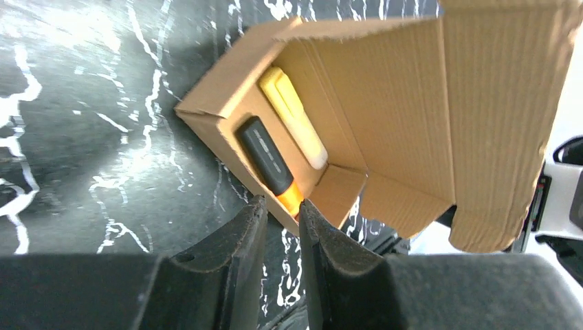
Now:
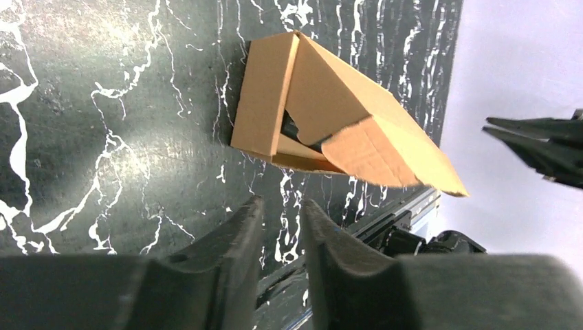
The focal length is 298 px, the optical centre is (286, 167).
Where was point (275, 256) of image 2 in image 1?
[277, 301]
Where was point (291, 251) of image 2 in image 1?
[293, 294]
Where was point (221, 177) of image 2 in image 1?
hidden
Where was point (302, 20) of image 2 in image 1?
hidden
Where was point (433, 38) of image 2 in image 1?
hidden
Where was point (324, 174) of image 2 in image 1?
hidden
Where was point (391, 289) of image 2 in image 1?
on the gripper
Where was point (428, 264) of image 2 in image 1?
on the gripper
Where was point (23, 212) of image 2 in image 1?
hidden
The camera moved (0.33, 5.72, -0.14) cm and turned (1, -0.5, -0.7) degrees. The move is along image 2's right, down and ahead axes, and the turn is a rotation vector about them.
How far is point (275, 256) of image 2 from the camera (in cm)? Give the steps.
Same point in image 1: (277, 301)
Lens distortion: small
Corrected for the turn = (277, 301) rotated by (-1, 0.5, 0.7) degrees = (278, 307)
Disparity in y = 307 - 256 = 51 px
Pixels from centre = 307 - 167 = 140 px
Depth = (focal length * move down - pixels from centre * move ahead) / disparity = (298 * 5.72 - 140 * (-0.14)) / 51 = (1704.56 - (-19.6)) / 51 = 1724.16 / 51 = 33.8 cm
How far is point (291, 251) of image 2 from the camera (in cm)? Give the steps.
Same point in image 1: (293, 294)
Lens distortion: small
Corrected for the turn = (293, 294) rotated by (-1, 0.5, 0.7) degrees = (294, 300)
Disparity in y = 300 - 251 = 49 px
Pixels from centre = 300 - 167 = 133 px
Depth = (focal length * move down - pixels from centre * move ahead) / disparity = (298 * 5.72 - 133 * (-0.14)) / 49 = (1704.56 - (-18.62)) / 49 = 1723.18 / 49 = 35.2 cm
